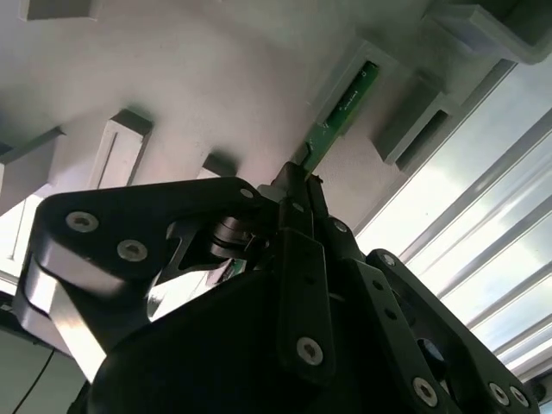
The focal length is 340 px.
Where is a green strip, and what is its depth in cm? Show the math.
Position in the image: (323, 135)
Edges: (332, 110), (349, 124)
Size in the image = sqrt((349 - 332)**2 + (124 - 110)**2) = 22 px
True size ~ 1.0 cm
Distance = focal length * true size / size in the image = 340 * 1.0 / 22 = 15.5 cm
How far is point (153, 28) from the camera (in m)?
0.145
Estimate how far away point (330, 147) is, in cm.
15.5
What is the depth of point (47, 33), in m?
0.148
